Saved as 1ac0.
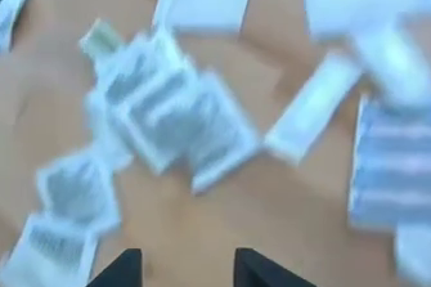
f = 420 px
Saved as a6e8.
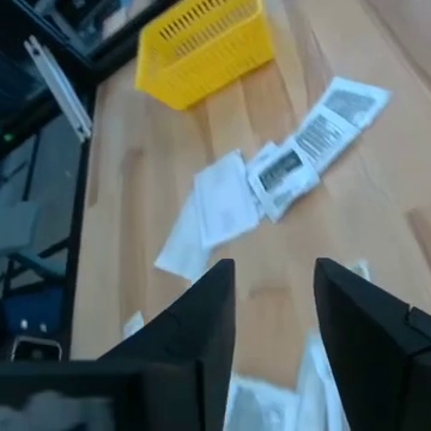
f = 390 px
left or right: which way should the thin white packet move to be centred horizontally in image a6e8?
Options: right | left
left
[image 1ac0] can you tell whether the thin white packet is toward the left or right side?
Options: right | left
right
